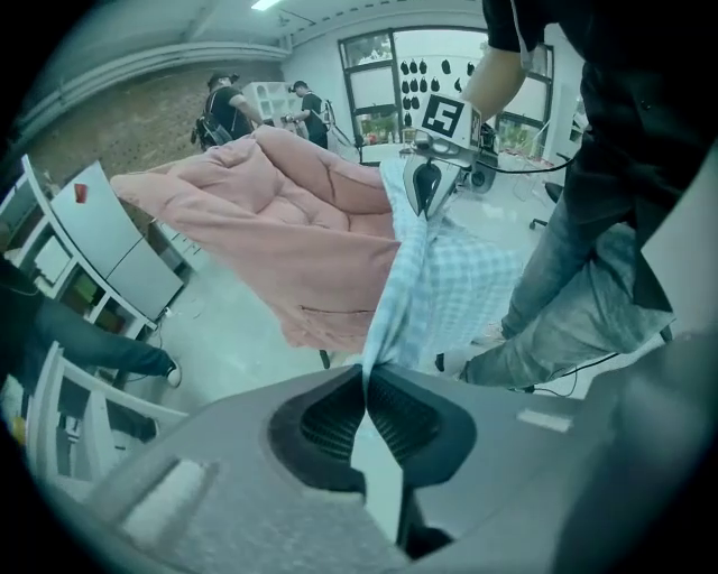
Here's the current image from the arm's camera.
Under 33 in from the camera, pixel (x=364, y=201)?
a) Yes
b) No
a) Yes
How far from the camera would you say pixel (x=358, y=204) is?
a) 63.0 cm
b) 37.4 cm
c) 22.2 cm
a) 63.0 cm
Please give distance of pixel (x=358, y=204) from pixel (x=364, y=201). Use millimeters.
26 mm
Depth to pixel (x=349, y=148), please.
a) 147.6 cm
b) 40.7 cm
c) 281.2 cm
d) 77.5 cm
c) 281.2 cm
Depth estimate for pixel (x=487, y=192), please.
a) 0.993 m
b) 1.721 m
b) 1.721 m
